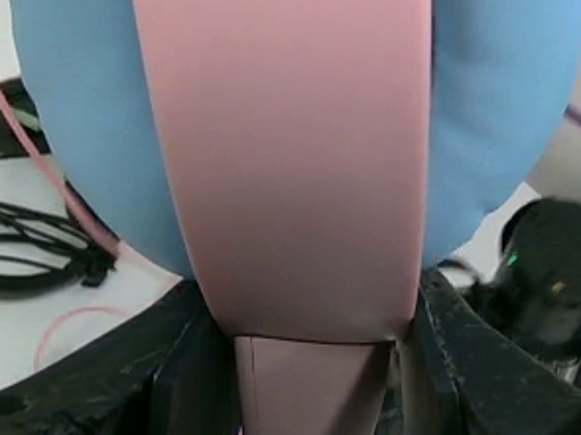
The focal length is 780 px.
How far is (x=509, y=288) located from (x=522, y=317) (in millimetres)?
17

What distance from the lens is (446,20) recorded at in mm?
94

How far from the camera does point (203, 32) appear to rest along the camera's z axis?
0.081 m

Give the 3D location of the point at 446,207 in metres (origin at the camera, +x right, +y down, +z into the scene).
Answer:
(0.022, -0.001, 0.110)

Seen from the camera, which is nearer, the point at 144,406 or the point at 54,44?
the point at 144,406

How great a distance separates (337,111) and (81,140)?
0.137 feet

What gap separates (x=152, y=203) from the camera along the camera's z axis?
111mm

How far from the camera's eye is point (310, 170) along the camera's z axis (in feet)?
0.295

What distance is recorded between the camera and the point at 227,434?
12.7 cm

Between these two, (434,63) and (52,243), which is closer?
(434,63)

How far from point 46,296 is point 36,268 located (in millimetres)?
22

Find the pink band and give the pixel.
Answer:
[296,95]

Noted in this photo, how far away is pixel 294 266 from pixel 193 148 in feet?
0.074

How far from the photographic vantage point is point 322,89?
0.083 meters

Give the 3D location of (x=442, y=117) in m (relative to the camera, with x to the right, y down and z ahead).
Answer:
(0.020, -0.013, 0.102)

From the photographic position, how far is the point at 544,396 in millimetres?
77

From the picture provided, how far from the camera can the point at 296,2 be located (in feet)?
0.256

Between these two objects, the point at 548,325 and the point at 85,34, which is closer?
the point at 85,34
